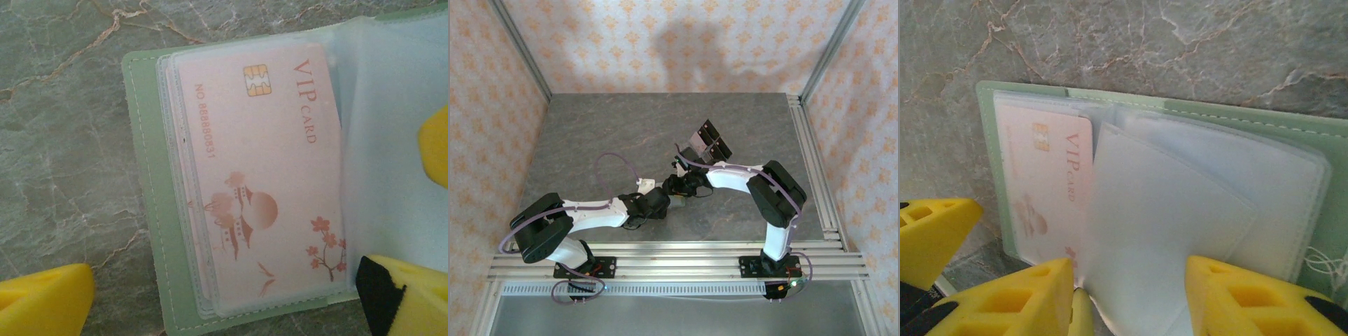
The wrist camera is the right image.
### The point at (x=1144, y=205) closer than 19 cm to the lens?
Yes

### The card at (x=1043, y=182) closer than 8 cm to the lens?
No

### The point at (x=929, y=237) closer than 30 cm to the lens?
Yes

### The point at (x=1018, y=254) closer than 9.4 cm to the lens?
No

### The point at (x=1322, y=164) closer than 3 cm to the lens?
No

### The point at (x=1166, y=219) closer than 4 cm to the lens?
No

